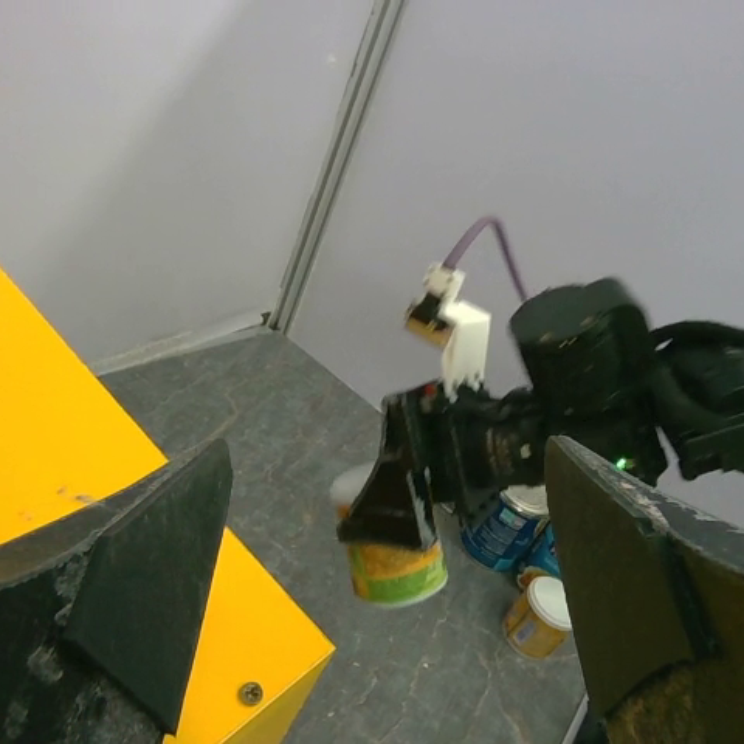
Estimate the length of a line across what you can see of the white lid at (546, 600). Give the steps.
True size: about 5.4 cm
Opposite edges: (542, 578), (552, 625)
Size in the image = sqrt((552 - 542)^2 + (625 - 578)^2) = 48 px
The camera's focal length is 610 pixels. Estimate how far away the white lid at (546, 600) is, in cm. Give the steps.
Depth = focal length * true size / size in the image = 610 * 5.4 / 48 = 68.6 cm
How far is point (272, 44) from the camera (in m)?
0.734
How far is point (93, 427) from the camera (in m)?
0.266
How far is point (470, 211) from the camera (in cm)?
87.0
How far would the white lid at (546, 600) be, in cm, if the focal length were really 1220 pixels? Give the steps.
Depth = focal length * true size / size in the image = 1220 * 5.4 / 48 = 137.2 cm
